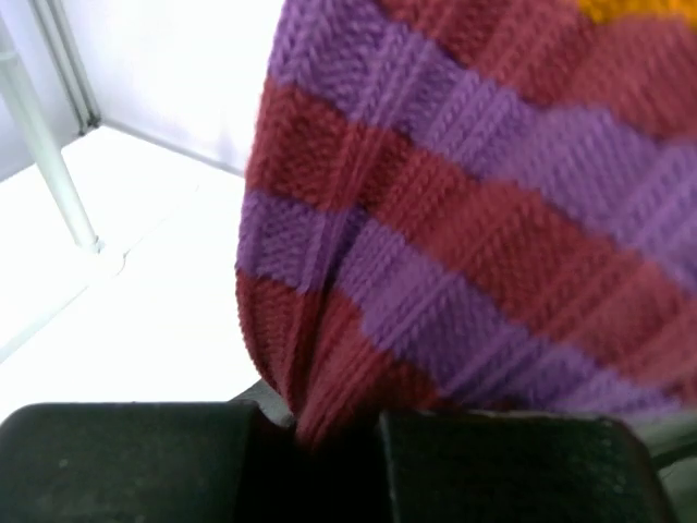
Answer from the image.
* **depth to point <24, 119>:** 350 mm.
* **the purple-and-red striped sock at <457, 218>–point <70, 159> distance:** 730 mm.
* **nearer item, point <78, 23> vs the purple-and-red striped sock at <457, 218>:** The purple-and-red striped sock at <457, 218>.
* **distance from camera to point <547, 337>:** 64 mm.
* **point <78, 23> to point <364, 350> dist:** 779 mm.
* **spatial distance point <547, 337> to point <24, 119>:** 435 mm.
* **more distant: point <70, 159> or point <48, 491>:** Point <70, 159>.
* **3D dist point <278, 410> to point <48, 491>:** 45 mm.
